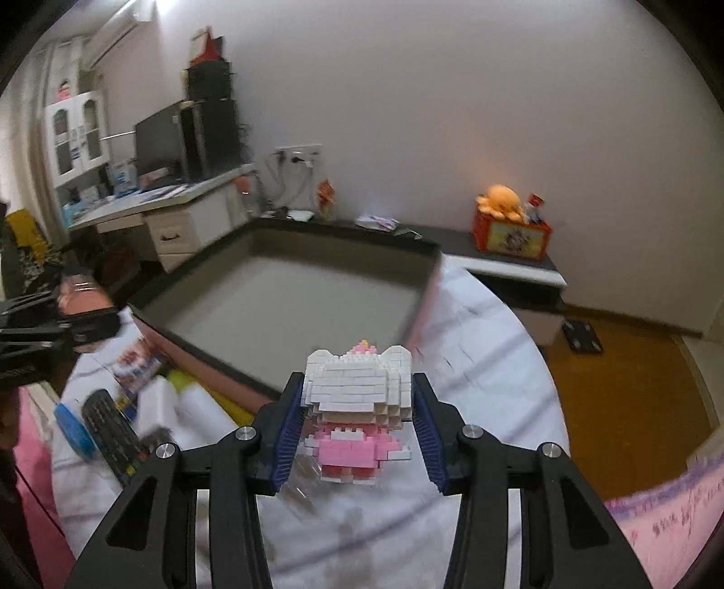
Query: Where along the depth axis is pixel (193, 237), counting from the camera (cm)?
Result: 95.1 cm
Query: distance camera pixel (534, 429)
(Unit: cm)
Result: 17.4 cm
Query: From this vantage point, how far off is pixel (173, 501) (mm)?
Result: 45 mm
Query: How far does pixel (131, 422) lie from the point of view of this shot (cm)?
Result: 18.1 cm
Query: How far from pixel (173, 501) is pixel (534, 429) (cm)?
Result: 23.2 cm
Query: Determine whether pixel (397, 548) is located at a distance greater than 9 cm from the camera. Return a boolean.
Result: True
